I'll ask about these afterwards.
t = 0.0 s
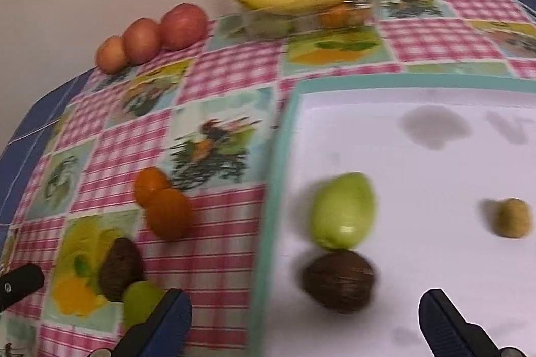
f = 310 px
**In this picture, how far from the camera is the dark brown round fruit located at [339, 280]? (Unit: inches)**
6.1

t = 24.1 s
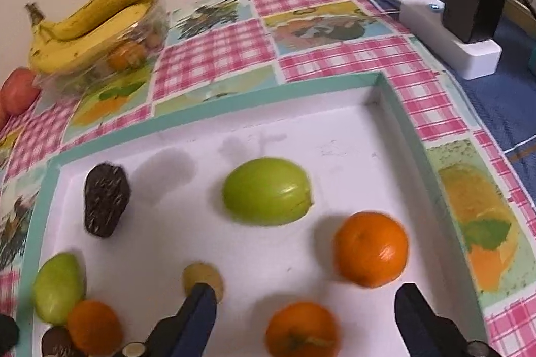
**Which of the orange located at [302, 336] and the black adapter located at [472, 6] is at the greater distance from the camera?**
black adapter

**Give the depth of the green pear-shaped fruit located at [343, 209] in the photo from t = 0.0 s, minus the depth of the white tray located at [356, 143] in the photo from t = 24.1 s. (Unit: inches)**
-1.6

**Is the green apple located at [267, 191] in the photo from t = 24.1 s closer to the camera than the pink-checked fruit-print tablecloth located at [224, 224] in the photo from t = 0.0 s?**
Yes.

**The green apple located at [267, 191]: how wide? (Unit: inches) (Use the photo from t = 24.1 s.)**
2.0

